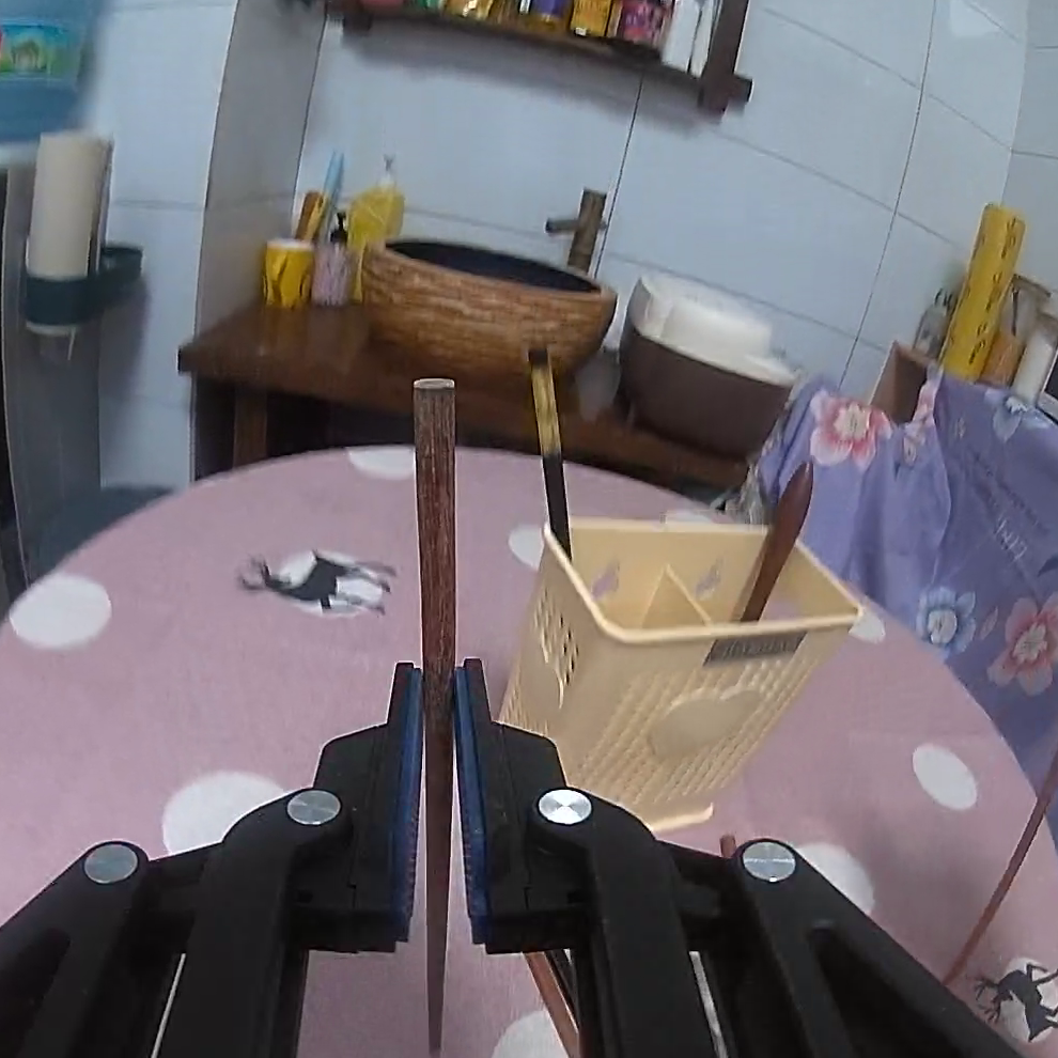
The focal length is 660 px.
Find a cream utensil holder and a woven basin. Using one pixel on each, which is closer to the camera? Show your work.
Cream utensil holder: at (641, 672), depth ≈ 22.1 cm
Woven basin: at (469, 310), depth ≈ 79.7 cm
Depths: 22.1 < 79.7
Closer to the camera: cream utensil holder
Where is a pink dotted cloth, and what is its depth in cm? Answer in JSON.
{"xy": [143, 701], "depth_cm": 32.6}
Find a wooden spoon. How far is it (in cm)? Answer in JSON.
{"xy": [796, 498], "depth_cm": 28.3}
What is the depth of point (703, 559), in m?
0.294
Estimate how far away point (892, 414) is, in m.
1.151
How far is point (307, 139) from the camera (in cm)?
107.1
